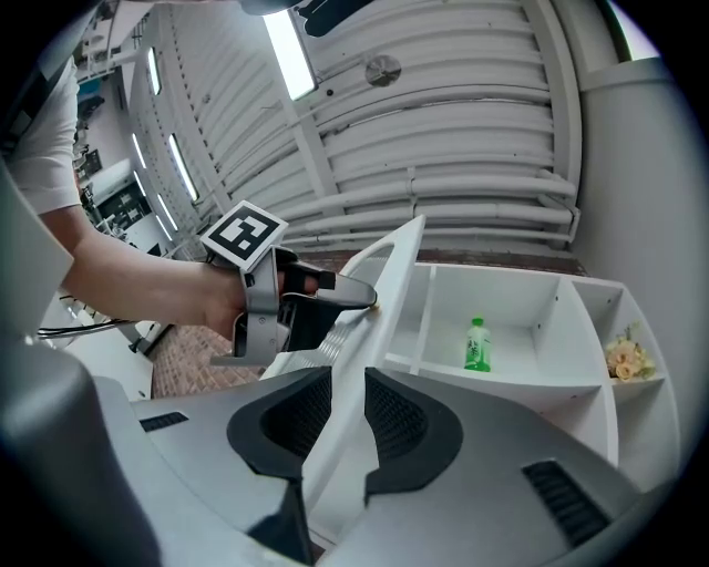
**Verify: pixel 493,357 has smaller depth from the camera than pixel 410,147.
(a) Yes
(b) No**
(a)

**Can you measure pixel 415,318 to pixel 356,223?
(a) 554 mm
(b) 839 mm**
(b)

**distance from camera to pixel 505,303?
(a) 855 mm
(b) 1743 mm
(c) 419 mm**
(c)

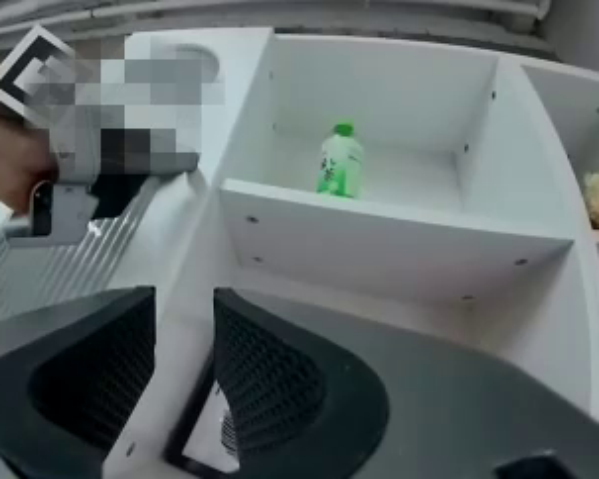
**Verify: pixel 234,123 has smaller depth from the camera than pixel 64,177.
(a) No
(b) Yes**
(a)

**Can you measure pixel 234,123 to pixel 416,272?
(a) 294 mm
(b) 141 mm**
(a)

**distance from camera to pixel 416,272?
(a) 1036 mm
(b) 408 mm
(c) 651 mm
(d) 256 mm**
(b)

